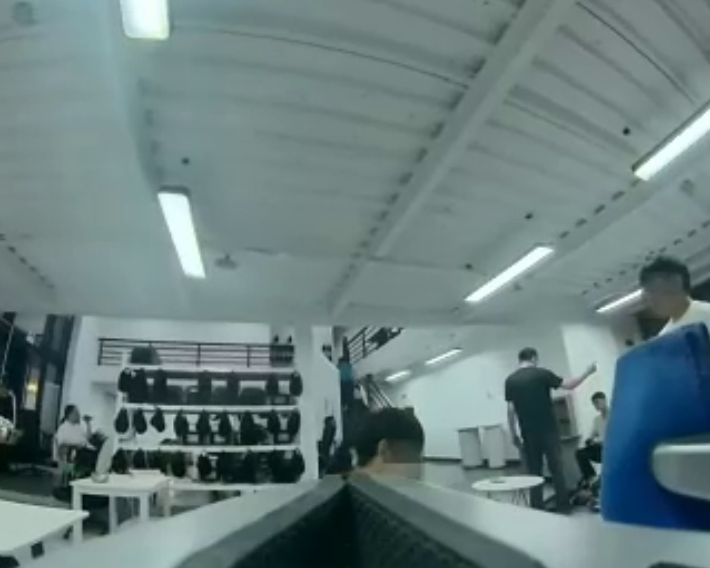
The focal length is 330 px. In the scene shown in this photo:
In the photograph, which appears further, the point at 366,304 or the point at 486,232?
the point at 366,304

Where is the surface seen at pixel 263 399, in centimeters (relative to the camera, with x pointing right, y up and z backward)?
(-97.1, -123.7, -336.6)

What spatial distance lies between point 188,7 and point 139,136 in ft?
2.571

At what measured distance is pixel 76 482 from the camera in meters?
1.618

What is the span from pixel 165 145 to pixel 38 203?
137.6 cm

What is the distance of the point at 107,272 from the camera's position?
3150mm

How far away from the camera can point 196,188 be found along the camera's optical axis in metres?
2.309

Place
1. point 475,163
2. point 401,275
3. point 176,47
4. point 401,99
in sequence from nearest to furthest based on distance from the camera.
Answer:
point 176,47, point 401,99, point 475,163, point 401,275

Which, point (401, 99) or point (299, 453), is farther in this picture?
point (299, 453)

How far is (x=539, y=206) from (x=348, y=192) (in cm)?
171.0

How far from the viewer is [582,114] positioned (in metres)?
1.889

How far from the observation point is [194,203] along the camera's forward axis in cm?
245.5

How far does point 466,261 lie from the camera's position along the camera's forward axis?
3.622 meters

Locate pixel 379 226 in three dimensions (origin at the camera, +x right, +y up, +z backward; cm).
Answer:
(21.9, 51.6, -296.5)

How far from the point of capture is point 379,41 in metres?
1.492

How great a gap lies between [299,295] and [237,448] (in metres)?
1.988

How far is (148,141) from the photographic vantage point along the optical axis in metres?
1.787

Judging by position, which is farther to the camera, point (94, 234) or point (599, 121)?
point (94, 234)

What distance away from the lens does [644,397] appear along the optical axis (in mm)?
155

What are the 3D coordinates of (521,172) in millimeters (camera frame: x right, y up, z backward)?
(1285, 865, -2404)

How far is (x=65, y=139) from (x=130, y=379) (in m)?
2.330

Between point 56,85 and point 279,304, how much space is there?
339.3 cm

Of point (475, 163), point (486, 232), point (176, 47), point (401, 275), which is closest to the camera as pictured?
point (176, 47)
